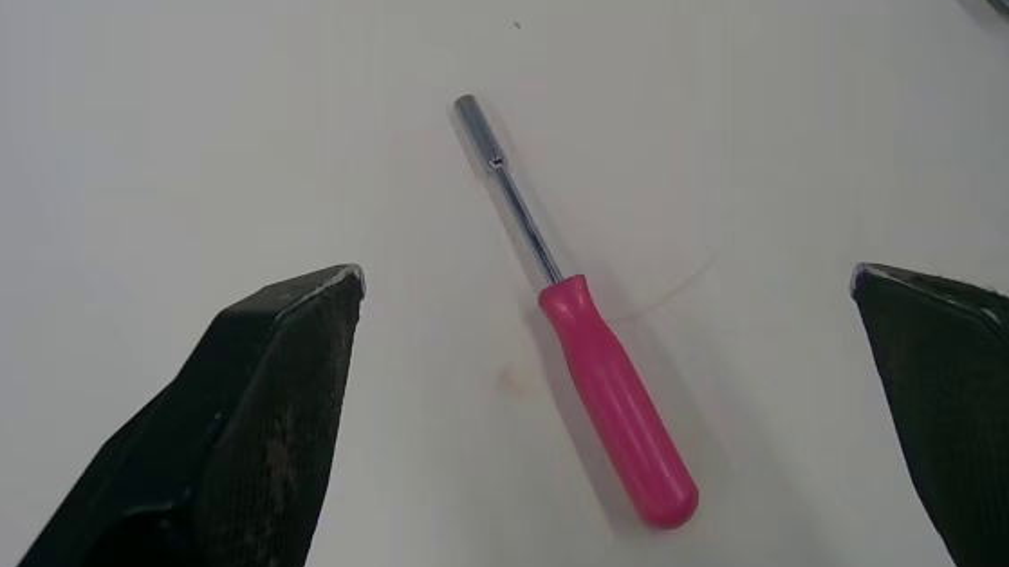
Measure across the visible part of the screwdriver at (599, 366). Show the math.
True size ≈ 17.5 cm
Endpoints: (464, 95), (678, 523)
Size in the image = √((678 - 464)² + (523 - 95)²) = 479 px
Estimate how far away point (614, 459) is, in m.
0.23
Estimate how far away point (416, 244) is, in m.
0.27
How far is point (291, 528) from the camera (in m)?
0.07
